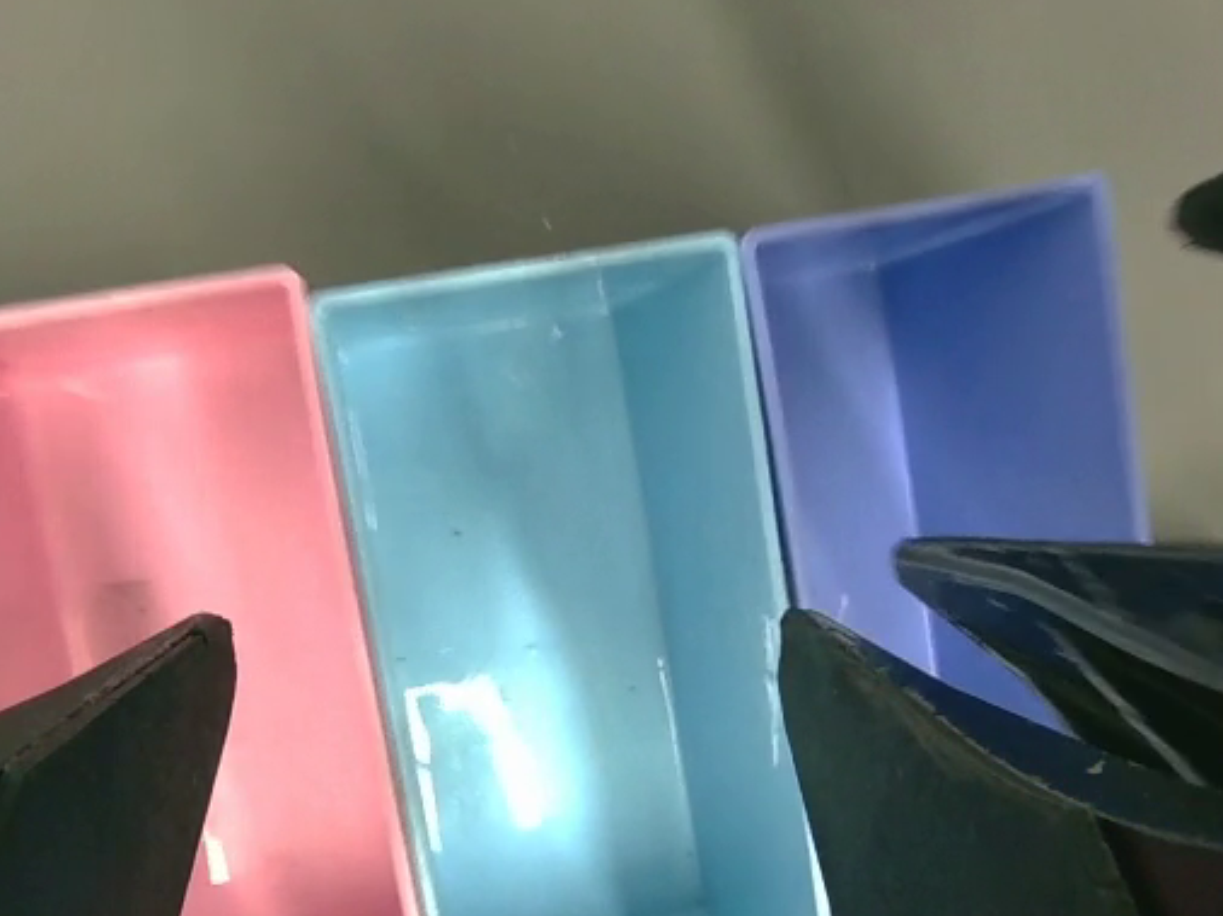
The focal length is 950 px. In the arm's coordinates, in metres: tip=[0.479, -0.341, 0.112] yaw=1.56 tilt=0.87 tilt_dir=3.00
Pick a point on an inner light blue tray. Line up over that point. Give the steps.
Inner light blue tray: at (545, 421)
Where the gripper would land: (454, 588)
Error right in the picture ≈ 0.022 m
Error up in the picture ≈ 0.041 m
Picture right, in the arm's axes = (cos(yaw), sin(yaw)) = (cos(1.56), sin(1.56)) = (0.011, 1.000)
Picture up, in the arm's axes = (-sin(yaw), cos(yaw)) = (-1.000, 0.011)
Move = error right × picture right + error up × picture up = 0.022 × (0.011, 1.000) + 0.041 × (-1.000, 0.011) = (-0.041, 0.022) m
Goal = tip + move = (0.479, -0.341) + (-0.041, 0.022) = (0.438, -0.319) m
Distance to move = √((-0.041)² + 0.022²) = 0.047 m
Already lined up (within 0.02 m)? 0.047 ≥ 0.02, so no
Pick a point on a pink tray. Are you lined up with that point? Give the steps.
Pink tray: at (93, 470)
Where the gripper would land: (454, 588)
Error right in the picture ≈ -0.085 m
Error up in the picture ≈ 0.028 m
Picture right, in the arm's axes = (cos(yaw), sin(yaw)) = (cos(1.56), sin(1.56)) = (0.011, 1.000)
Picture up, in the arm's axes = (-sin(yaw), cos(yaw)) = (-1.000, 0.011)
Move = error right × picture right + error up × picture up = -0.085 × (0.011, 1.000) + 0.028 × (-1.000, 0.011) = (-0.029, -0.085) m
Goal = tip + move = (0.479, -0.341) + (-0.029, -0.085) = (0.450, -0.426) m
Distance to move = √((-0.029)² + (-0.085)²) = 0.090 m
Lined up (within 0.02 m)? 0.090 ≥ 0.02, so no
